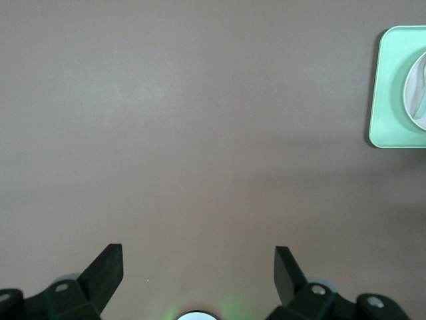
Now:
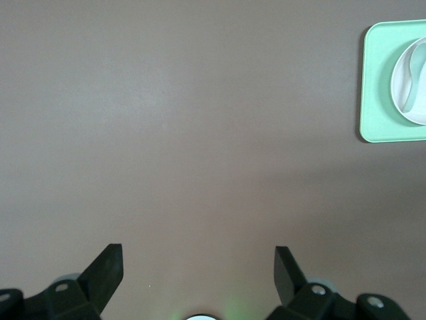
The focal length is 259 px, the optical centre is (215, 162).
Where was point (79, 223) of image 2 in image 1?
[80, 213]
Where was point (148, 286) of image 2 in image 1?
[147, 280]
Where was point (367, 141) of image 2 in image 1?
[375, 146]
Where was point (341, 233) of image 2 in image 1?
[343, 236]
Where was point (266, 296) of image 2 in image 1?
[264, 296]
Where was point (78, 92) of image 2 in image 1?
[85, 80]
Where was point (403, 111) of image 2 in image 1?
[413, 118]
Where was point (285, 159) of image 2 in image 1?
[292, 159]
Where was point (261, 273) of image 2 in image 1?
[260, 272]
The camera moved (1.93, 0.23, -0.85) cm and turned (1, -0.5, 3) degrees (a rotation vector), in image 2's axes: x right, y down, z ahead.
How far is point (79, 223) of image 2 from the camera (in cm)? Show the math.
Match in image 1: (80, 213)
Lens distortion: small
Corrected for the turn = (80, 213) rotated by (-1, 0.5, -3) degrees = (85, 224)
Disparity in x = 85 - 79 = 6 px, too small to triangulate
Estimated depth ≈ 66.1 cm
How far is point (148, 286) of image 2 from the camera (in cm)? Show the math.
Match in image 1: (147, 280)
Lens distortion: small
Corrected for the turn = (147, 280) rotated by (-1, 0.5, -3) degrees = (155, 289)
Disparity in x = 155 - 148 = 7 px, too small to triangulate
Estimated depth ≈ 68.8 cm
